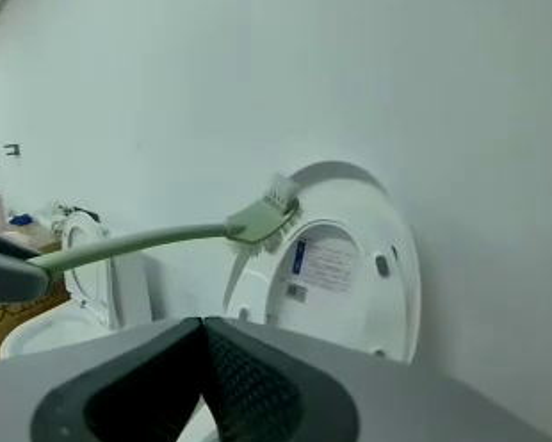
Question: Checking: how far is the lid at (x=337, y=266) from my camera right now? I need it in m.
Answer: 0.629 metres

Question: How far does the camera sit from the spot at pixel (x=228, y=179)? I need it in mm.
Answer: 781 millimetres

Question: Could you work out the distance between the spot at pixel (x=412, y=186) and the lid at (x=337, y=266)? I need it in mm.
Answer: 241 millimetres

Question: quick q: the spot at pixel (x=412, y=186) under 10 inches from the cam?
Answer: no

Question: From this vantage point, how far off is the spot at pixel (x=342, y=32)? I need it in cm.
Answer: 54.6 centimetres

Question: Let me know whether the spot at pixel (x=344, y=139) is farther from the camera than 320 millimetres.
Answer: yes

